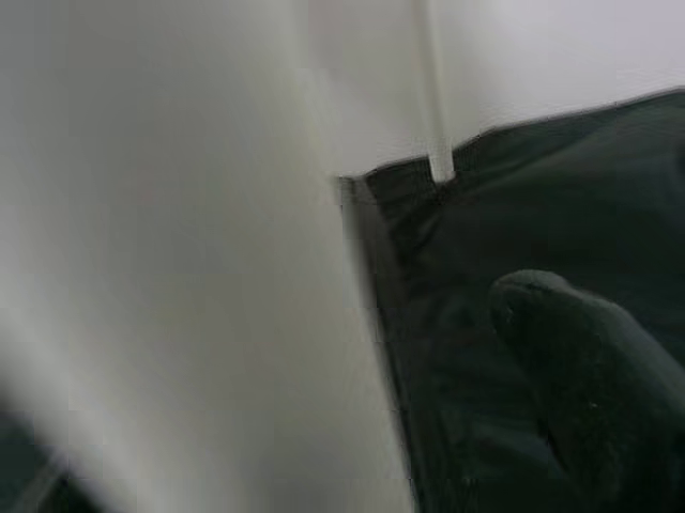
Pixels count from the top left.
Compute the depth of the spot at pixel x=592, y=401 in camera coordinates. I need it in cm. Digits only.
6.8
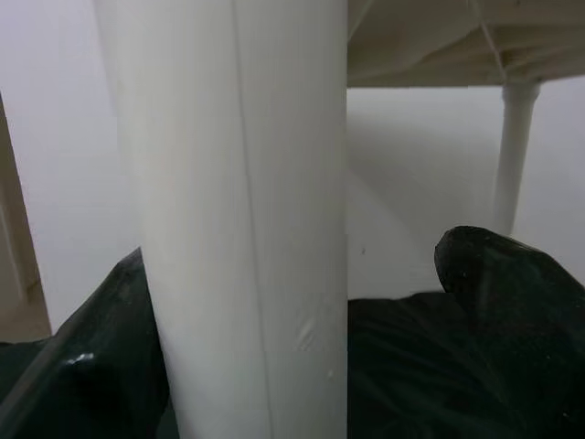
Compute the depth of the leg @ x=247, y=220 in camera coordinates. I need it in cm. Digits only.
5.9
